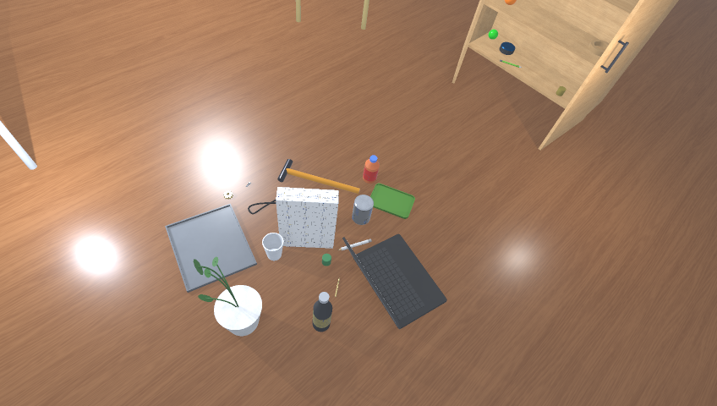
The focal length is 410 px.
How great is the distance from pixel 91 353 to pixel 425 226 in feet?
3.991

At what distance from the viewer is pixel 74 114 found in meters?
1.792

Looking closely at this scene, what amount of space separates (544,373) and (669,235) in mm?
927

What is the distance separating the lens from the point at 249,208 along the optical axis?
160.5 cm

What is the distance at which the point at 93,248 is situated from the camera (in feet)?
4.751

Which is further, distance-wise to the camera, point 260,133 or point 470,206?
point 260,133

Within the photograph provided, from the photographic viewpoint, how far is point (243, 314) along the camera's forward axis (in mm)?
1243

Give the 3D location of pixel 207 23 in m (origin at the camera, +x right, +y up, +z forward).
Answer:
(-0.839, 0.999, 2.277)

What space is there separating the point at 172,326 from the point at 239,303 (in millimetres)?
261

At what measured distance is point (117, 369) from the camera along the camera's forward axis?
1.236 meters

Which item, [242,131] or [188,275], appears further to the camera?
[242,131]

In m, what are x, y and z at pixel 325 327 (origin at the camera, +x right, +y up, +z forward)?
(-0.107, -0.409, 1.344)

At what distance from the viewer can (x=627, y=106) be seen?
2.258 m

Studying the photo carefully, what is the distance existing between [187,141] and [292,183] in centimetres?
50.9

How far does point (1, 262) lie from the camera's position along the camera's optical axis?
4.538ft

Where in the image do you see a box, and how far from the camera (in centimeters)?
(307, 216), 137.1 centimeters

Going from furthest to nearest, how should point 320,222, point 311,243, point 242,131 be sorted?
point 242,131 > point 311,243 > point 320,222

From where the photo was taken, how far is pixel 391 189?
5.705ft

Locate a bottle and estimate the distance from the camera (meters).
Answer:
(371,170), 1.679 meters

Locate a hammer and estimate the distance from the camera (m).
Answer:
(314, 178), 1.704 m
